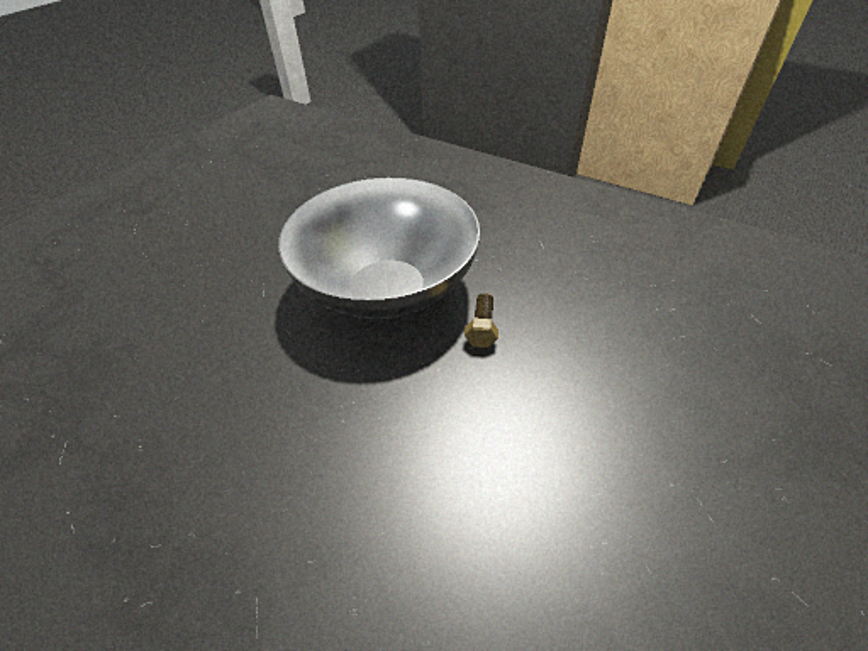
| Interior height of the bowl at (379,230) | 2.5 inches |
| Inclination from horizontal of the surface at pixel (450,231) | 53° |
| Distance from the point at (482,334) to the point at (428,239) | 5.4 inches |
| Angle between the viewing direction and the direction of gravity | 43° |
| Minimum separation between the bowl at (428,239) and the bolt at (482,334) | 0.9 inches |
